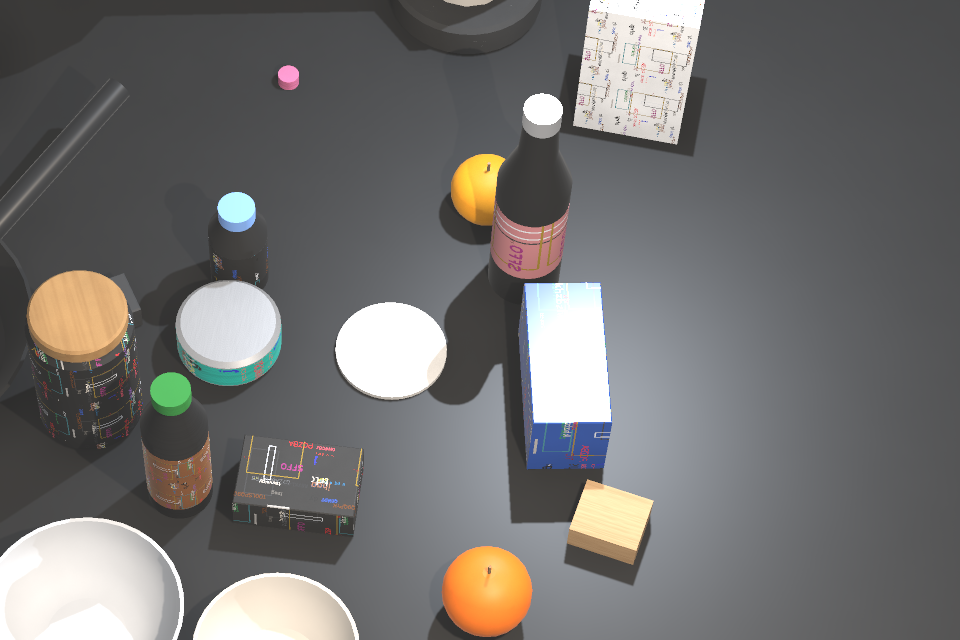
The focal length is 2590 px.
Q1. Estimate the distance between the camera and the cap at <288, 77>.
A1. 225 cm

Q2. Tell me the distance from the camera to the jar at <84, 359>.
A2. 194 cm

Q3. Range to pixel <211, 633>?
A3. 195 cm

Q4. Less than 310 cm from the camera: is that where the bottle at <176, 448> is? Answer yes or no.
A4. Yes

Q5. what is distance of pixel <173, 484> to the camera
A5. 198 cm

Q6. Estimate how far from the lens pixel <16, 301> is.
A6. 210 cm

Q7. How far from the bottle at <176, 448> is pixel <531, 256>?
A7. 34 cm

